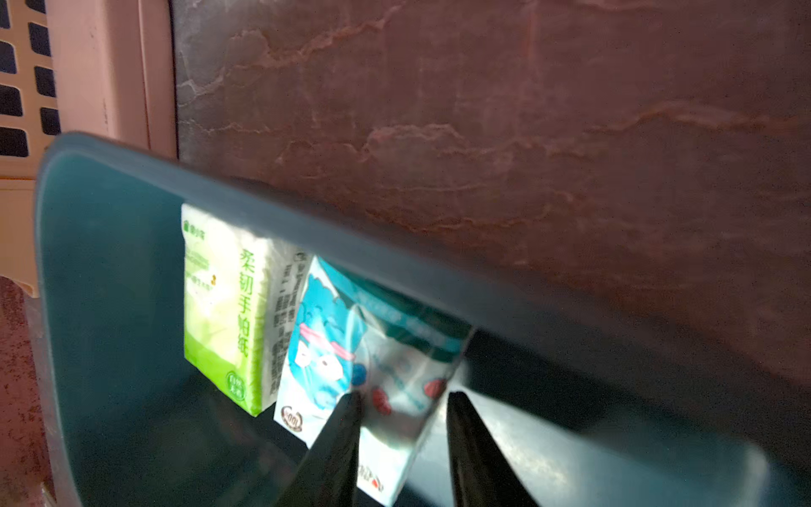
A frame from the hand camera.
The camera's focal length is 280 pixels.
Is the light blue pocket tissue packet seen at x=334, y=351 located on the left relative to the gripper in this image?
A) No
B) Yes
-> B
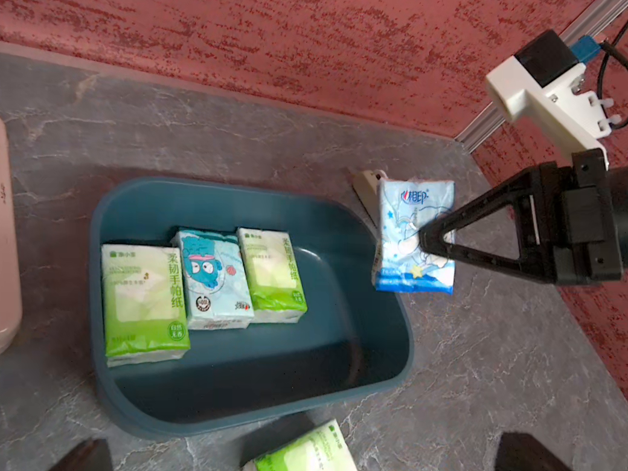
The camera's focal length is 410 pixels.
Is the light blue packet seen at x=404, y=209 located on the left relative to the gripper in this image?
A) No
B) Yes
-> A
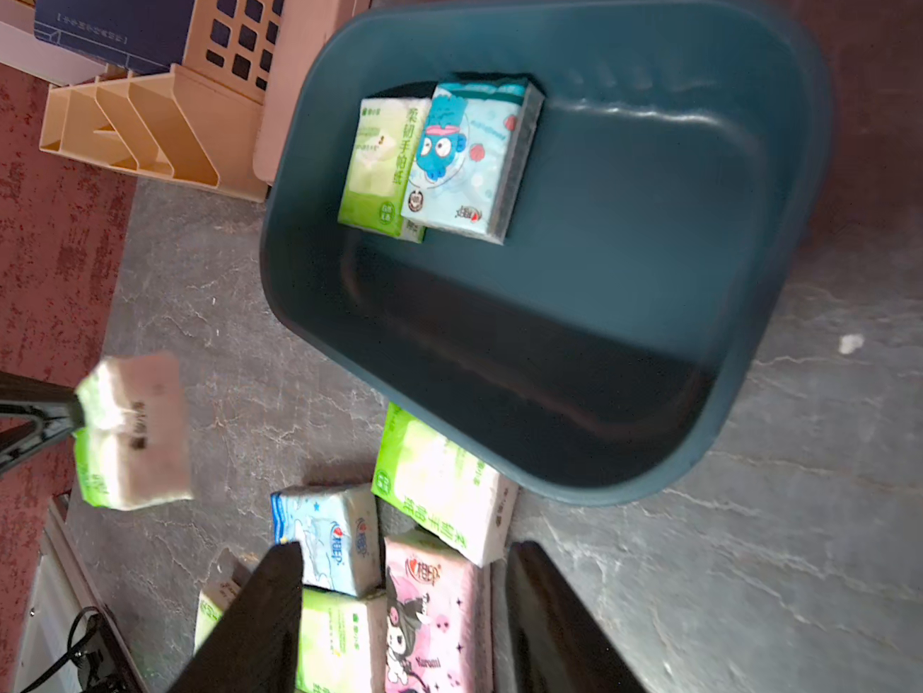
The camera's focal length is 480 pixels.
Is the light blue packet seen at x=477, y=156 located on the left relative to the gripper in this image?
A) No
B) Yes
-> A
